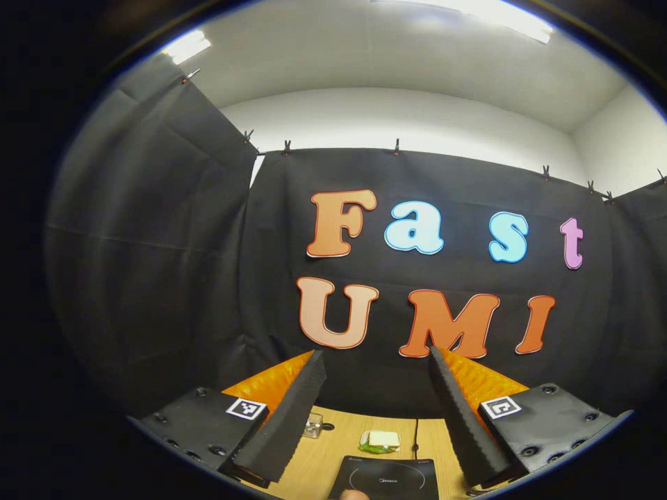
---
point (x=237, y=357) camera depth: 843 mm
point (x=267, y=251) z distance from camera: 966 mm
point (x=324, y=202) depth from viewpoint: 911 mm
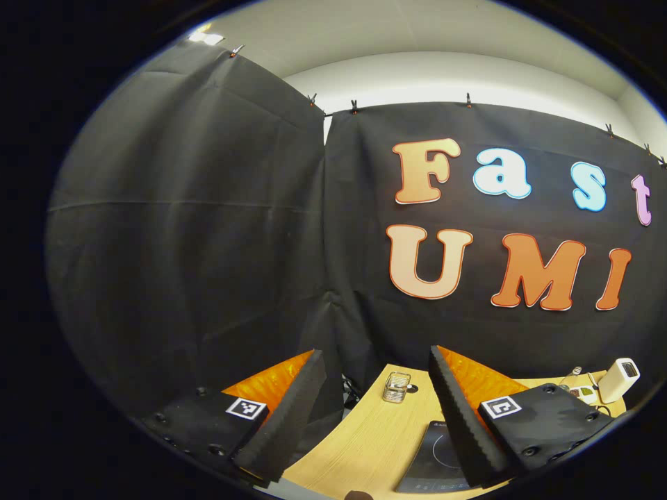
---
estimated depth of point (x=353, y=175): 914 mm
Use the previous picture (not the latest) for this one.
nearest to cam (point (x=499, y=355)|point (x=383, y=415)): Point (x=499, y=355)
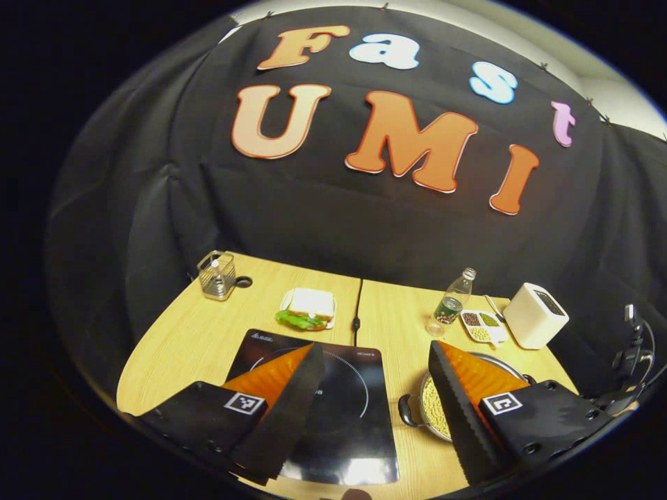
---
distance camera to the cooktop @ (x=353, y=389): 309 mm
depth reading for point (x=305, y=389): 101 mm
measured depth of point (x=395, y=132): 543 mm
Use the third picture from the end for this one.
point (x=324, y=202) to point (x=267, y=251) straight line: 348 mm
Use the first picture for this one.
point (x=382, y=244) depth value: 813 mm
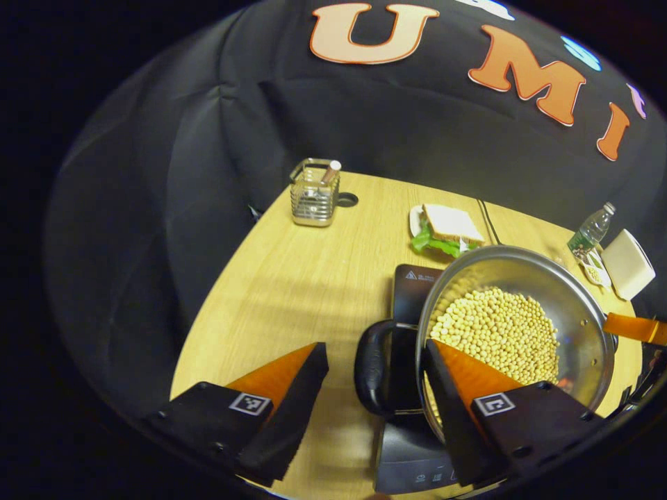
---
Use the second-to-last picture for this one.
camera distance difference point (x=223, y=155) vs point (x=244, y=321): 181 mm
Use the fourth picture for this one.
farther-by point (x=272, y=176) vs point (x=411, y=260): 390 mm
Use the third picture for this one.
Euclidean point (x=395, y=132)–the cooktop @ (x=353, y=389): 714 mm
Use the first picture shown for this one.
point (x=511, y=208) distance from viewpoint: 677 mm
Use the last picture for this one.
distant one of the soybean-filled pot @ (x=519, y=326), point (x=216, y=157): Point (x=216, y=157)
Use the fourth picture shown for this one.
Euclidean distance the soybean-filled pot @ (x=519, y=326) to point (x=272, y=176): 808 mm
